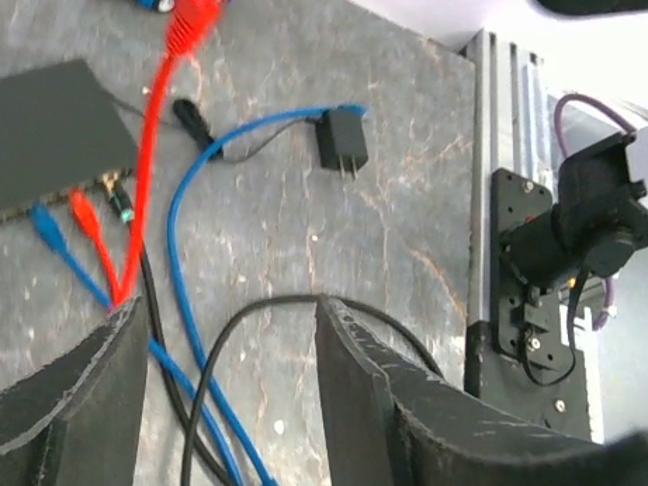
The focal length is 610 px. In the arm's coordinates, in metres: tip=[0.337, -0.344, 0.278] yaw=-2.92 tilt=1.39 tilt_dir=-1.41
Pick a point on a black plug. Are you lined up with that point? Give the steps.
Black plug: pixel (340, 124)
Going straight down, the gripper lands at: (102, 463)
Gap right in the image ≈ 0.176 m
Gap up in the image ≈ 0.287 m
Image right, in the arm's axes = (cos(yaw), sin(yaw)) = (cos(-2.92), sin(-2.92)) = (-0.976, -0.220)
Image up, in the arm's axes = (-sin(yaw), cos(yaw)) = (0.220, -0.976)
Move = gap right · image right + gap up · image up = 0.176 · (-0.976, -0.220) + 0.287 · (0.220, -0.976) = (-0.109, -0.319) m
Goal = tip + move = (0.337, -0.344) + (-0.109, -0.319) = (0.228, -0.663) m
Length of the move = √((-0.109)² + (-0.319)²) = 0.337 m
Lined up (within 0.02 m)? 0.337 ≥ 0.02, so no
